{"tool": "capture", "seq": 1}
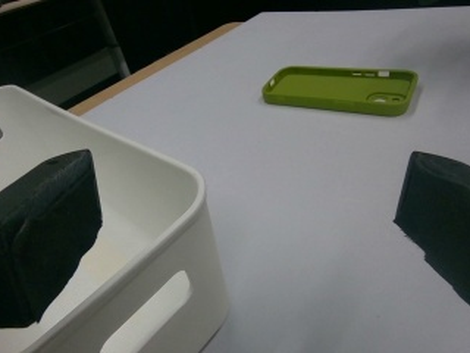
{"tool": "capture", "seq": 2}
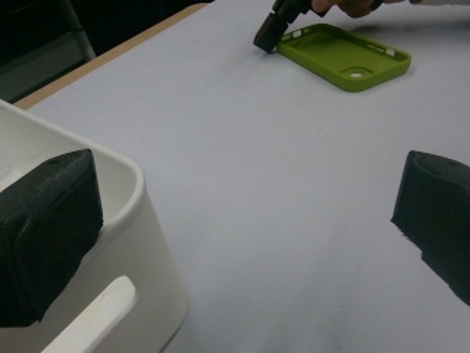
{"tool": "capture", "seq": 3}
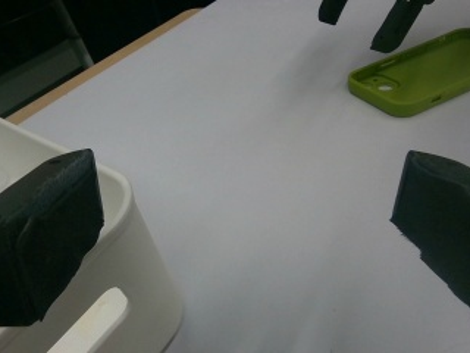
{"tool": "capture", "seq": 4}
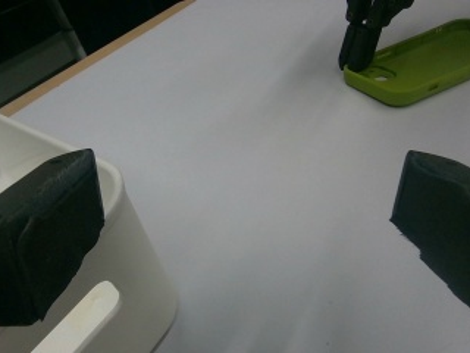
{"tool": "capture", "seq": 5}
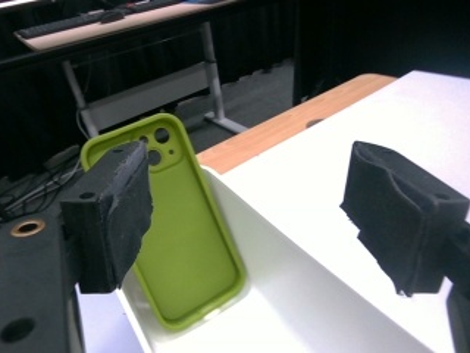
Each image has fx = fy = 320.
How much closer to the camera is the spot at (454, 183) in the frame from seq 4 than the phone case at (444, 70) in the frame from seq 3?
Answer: 238mm
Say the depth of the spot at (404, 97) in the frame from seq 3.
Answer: 287mm
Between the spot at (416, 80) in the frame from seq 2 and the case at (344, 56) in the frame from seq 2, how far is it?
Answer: 84mm
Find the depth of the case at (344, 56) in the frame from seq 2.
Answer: 361mm
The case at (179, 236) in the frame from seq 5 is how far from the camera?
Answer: 243mm
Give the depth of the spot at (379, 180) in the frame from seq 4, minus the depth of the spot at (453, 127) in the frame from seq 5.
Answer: -220mm
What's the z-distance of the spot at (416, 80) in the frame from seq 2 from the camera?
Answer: 310mm
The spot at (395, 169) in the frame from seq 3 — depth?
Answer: 228mm
